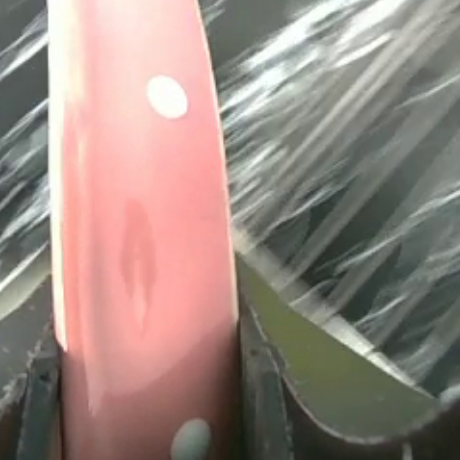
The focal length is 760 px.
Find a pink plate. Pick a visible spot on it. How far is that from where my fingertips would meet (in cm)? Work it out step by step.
Where the fingertips would meet: pixel (154, 266), depth ≈ 14.9 cm
Pink plate: pixel (145, 293), depth ≈ 10.2 cm
Forward = object depth − fingertip depth = 10.2 − 14.9 = -4.7 cm
Right of the fingertips ≈ -0.1 cm
Down from the fingertips ≈ -0.2 cm
Straight-line distance = √(forward² + right² + down²) = √((-4.7)² + (-0.1)² + (-0.2)²) = 4.7 cm
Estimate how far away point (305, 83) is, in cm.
51.6
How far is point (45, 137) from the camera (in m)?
0.53
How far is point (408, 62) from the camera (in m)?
0.51
